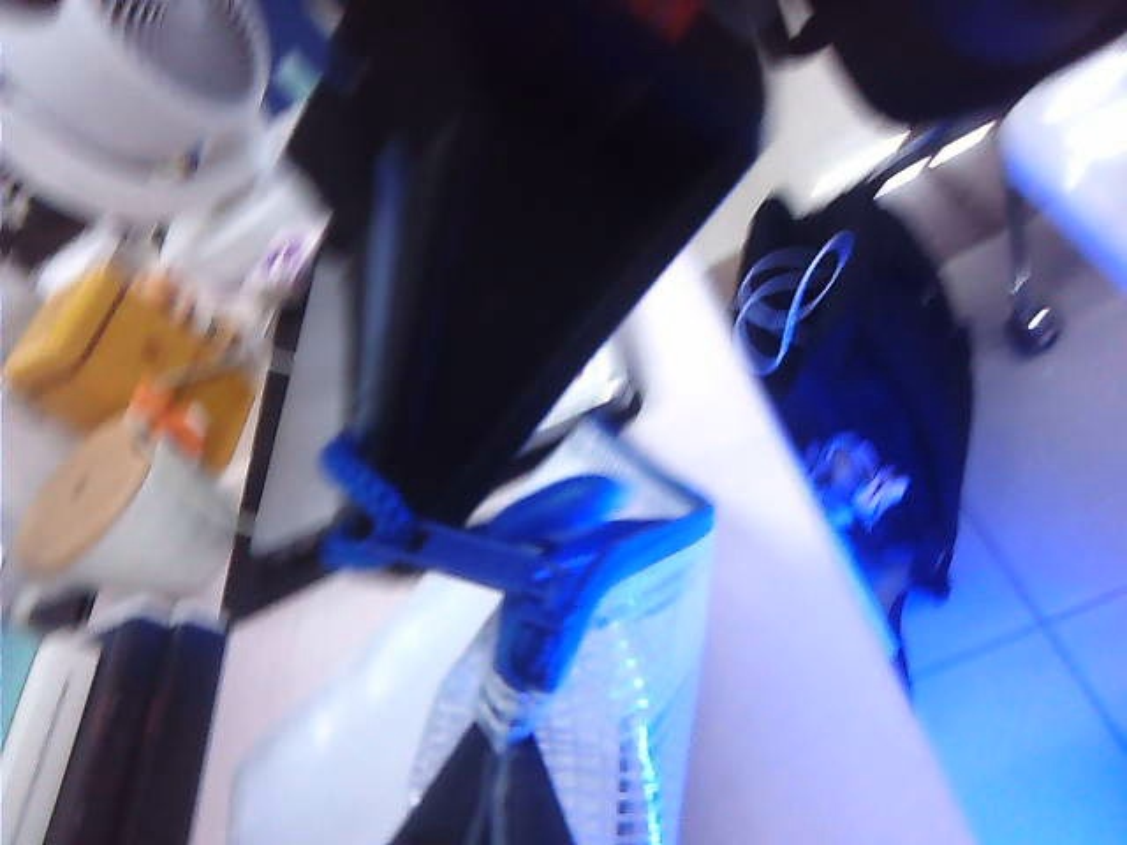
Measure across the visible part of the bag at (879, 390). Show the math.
Real size ≈ 47.0 cm
Opposite edges: (786, 206), (955, 537)
Size in the image = sqrt((955 - 786)^2 + (537 - 206)^2) = 372 px
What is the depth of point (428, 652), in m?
0.366
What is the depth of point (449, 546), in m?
0.110
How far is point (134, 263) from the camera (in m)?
0.615
